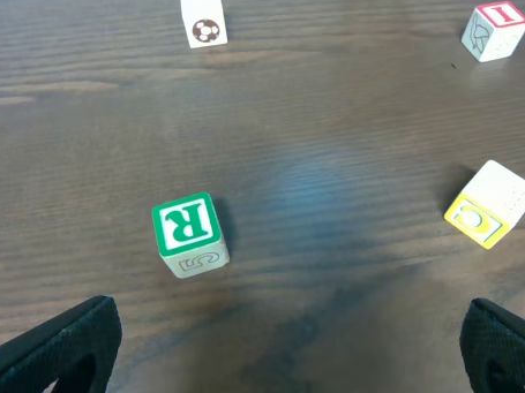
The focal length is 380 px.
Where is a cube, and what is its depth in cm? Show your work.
Location: (499, 23)
Edge pixels: (471, 17), (517, 44)
Apparent size = sqrt((517 - 471)**2 + (44 - 17)**2) = 53 px
Actual size ~ 4.0 cm
Distance from the camera = focal length * actual size / apparent size = 380 * 4.0 / 53 = 28.7 cm
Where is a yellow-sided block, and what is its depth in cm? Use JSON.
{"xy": [473, 219], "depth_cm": 20.0}
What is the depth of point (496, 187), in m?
0.193
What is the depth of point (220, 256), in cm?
19.3
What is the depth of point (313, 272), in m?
0.201
